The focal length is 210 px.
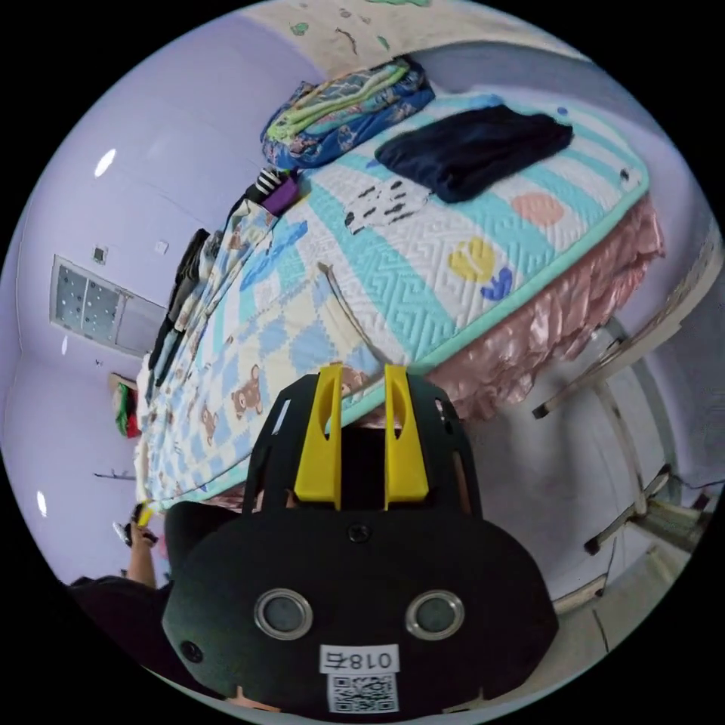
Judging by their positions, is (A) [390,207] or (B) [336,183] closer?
(A) [390,207]

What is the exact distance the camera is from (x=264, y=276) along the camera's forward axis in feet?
1.408

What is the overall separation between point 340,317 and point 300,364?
0.250 feet

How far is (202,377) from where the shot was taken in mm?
459

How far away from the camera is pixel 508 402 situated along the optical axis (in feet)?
1.894

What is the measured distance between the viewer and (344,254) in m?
0.299

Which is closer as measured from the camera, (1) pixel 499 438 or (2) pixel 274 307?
(2) pixel 274 307

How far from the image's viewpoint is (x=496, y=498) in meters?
0.537

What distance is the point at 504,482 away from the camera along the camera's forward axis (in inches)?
21.31

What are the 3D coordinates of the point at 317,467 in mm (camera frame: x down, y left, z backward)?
(32, 15, -67)

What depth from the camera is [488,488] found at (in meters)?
0.559

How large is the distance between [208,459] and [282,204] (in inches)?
26.83

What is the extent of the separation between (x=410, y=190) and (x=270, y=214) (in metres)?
0.430

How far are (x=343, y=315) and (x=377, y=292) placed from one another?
4.8 cm

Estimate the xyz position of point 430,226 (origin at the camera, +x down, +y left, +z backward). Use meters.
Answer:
(-0.178, -0.085, -0.221)

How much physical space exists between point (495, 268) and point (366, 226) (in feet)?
0.713

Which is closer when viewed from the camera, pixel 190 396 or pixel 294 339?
pixel 294 339

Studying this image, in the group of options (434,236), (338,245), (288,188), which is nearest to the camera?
(434,236)

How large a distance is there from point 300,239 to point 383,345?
1.153 feet

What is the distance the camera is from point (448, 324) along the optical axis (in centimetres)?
19.6

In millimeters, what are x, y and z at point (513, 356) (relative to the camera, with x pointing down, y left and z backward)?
(-20, -213, -254)

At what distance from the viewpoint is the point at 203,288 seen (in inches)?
24.40

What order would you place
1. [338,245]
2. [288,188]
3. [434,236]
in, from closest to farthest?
1. [434,236]
2. [338,245]
3. [288,188]
